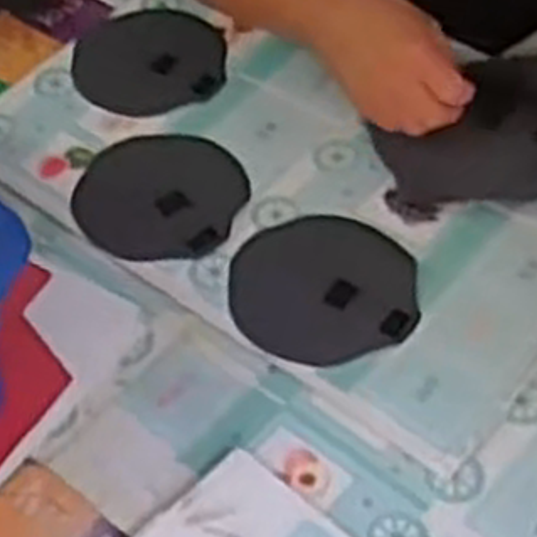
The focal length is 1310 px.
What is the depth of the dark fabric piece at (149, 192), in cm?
111.3
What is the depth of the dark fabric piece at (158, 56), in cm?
123.3
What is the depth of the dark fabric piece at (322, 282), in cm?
102.5
